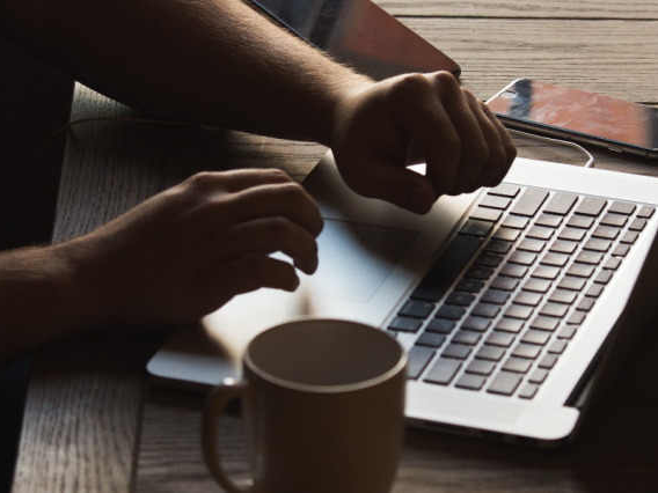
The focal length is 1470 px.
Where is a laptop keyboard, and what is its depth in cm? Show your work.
Pixel: (516, 287)
Edge pixels: (411, 377), (612, 200)
Size in pixels = sqrt((612 - 411)^2 + (377 - 200)^2) = 268 px
True size ≈ 18.5 cm
Distance from the camera = focal length * true size / size in pixels = 1470 * 18.5 / 268 = 101.5 cm
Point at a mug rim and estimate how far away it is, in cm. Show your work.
Pixel: (329, 388)
Edge pixels: (243, 362), (409, 362)
Size in pixels = 409 - 243 = 166 px
True size ≈ 8.8 cm
Distance from the camera = focal length * true size / size in pixels = 1470 * 8.8 / 166 = 77.9 cm
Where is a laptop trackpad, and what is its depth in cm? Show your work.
Pixel: (357, 259)
Edge pixels: (311, 285), (417, 232)
Size in pixels = sqrt((417 - 311)^2 + (285 - 232)^2) = 119 px
True size ≈ 8.6 cm
Distance from the camera = focal length * true size / size in pixels = 1470 * 8.6 / 119 = 106.2 cm
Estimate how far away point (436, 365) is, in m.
0.93
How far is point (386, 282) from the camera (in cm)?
103.0
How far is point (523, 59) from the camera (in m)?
1.42
